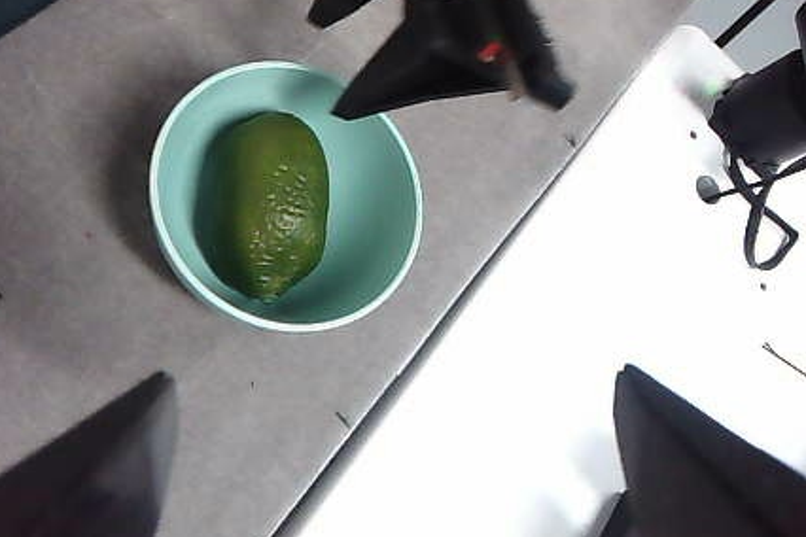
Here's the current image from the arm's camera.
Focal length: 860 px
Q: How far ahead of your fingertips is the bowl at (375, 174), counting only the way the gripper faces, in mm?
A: About 280 millimetres.
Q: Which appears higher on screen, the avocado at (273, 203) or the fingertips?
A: The avocado at (273, 203).
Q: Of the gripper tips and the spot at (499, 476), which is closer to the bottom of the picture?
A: The spot at (499, 476).
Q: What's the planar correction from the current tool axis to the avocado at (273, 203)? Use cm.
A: 5.4 centimetres to the left / 6.4 centimetres down.
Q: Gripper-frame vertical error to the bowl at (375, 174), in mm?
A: 67 millimetres down.
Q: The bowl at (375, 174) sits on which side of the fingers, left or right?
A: Left.
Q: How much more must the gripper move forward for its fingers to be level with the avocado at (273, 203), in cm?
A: About 23.5 centimetres.
